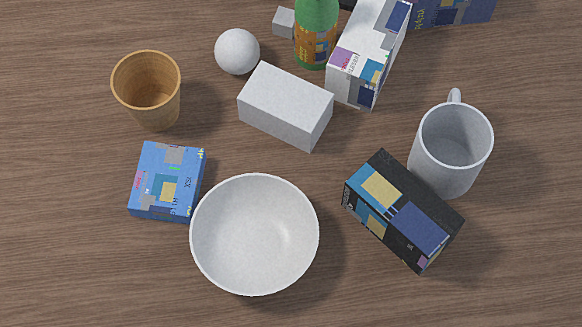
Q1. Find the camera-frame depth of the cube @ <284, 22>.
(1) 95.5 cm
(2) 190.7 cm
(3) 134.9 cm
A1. (1) 95.5 cm

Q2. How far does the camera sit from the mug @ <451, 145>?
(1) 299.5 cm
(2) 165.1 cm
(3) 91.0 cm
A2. (3) 91.0 cm

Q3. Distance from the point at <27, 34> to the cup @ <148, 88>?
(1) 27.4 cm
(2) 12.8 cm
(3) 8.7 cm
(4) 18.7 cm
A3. (4) 18.7 cm

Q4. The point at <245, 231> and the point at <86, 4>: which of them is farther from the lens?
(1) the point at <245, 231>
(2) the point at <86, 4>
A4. (2) the point at <86, 4>

